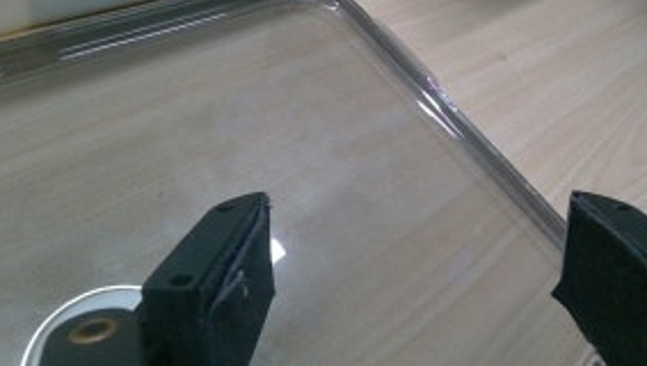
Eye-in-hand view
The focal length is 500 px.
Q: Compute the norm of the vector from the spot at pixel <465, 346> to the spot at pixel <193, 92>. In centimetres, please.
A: They're about 12.3 cm apart.
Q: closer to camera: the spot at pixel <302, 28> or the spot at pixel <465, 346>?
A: The spot at pixel <465, 346>, I think.
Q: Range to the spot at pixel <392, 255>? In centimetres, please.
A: It's 16.3 cm away.
